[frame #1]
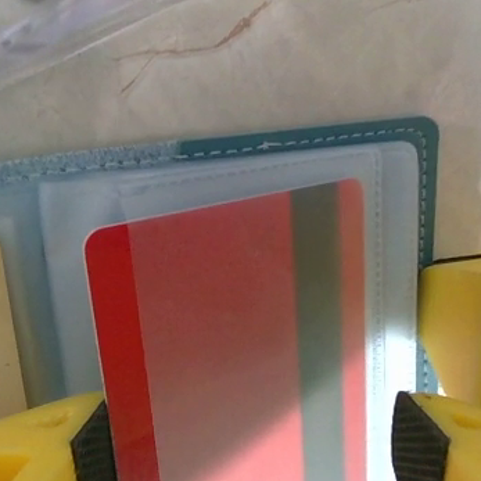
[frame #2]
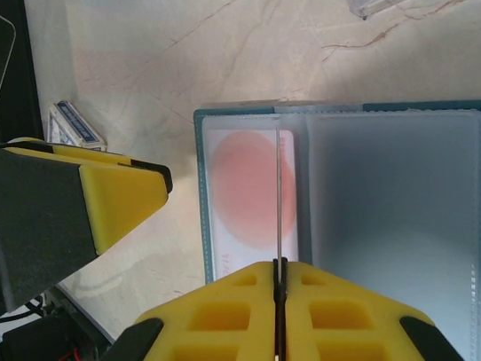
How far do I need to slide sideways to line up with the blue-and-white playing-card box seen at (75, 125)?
Approximately 17 centimetres to the left.
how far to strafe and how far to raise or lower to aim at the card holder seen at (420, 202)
Jog 4 centimetres to the right and 1 centimetre up.
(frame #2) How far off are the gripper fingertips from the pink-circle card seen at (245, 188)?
Something like 7 centimetres.
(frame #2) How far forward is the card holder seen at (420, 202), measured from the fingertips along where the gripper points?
I'd say 2 centimetres.
